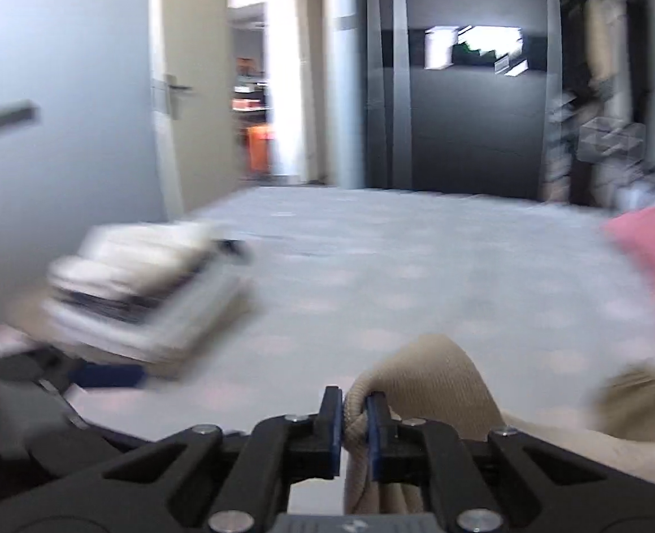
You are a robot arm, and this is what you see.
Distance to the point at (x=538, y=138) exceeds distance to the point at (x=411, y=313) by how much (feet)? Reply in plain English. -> Seen from the camera, the point at (x=538, y=138) lies further off than the point at (x=411, y=313) by about 4.6 feet.
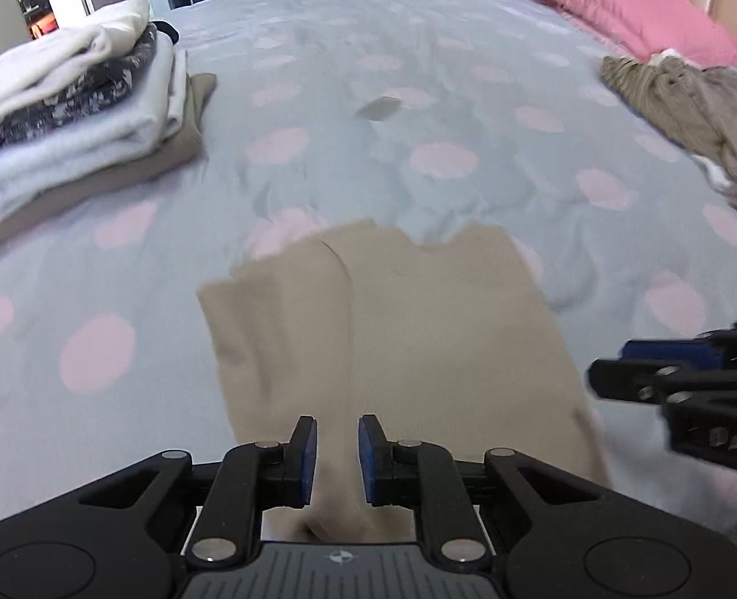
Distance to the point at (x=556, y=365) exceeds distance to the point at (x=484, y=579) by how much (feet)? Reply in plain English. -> Seen from the camera, the point at (x=556, y=365) lies further off than the point at (x=484, y=579) by about 0.6 feet.
